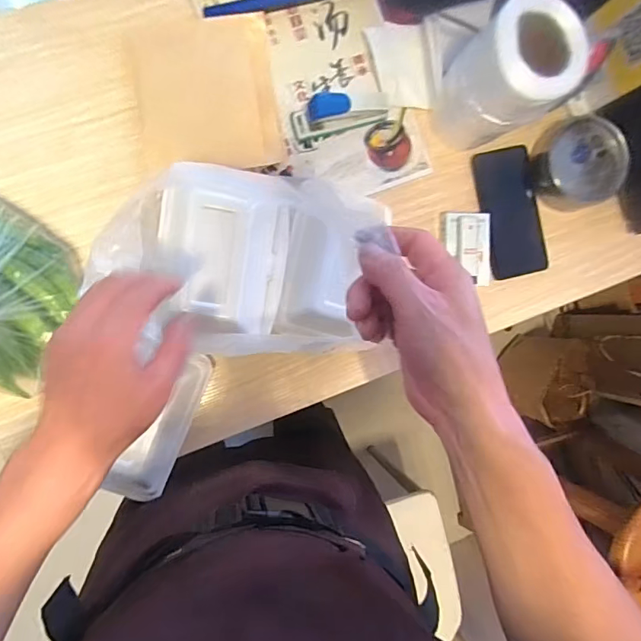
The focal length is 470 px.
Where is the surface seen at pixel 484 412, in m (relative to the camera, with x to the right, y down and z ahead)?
(0.096, 0.054, 0.279)

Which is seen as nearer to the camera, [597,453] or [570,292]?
[570,292]

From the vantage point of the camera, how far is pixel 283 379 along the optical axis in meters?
0.574

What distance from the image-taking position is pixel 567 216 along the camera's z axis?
607 millimetres

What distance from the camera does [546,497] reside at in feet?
0.926

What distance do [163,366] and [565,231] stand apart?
1.715 ft

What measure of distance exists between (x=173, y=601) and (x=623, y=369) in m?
1.209

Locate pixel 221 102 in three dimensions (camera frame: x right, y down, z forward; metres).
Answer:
(-0.108, -0.236, 0.517)

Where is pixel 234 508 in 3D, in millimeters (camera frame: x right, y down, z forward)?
(-72, 157, 389)

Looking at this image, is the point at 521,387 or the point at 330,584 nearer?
the point at 330,584

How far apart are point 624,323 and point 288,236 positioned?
1.018 metres

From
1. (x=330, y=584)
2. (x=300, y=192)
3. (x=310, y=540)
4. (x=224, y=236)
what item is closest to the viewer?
(x=330, y=584)

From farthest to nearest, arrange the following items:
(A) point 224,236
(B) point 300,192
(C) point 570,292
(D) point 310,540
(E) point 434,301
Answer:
(C) point 570,292
(B) point 300,192
(A) point 224,236
(D) point 310,540
(E) point 434,301

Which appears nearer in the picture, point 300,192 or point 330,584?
point 330,584

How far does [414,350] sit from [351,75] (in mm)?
413

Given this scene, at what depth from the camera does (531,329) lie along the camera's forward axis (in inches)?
56.68

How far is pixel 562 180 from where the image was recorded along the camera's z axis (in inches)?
23.57

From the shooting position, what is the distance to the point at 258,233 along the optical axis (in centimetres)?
47.1

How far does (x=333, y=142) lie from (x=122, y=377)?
389 mm

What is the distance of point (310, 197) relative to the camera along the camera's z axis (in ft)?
1.722

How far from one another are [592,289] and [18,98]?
716 millimetres

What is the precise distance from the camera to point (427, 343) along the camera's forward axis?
11.29 inches

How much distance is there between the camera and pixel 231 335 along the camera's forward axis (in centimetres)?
46.8
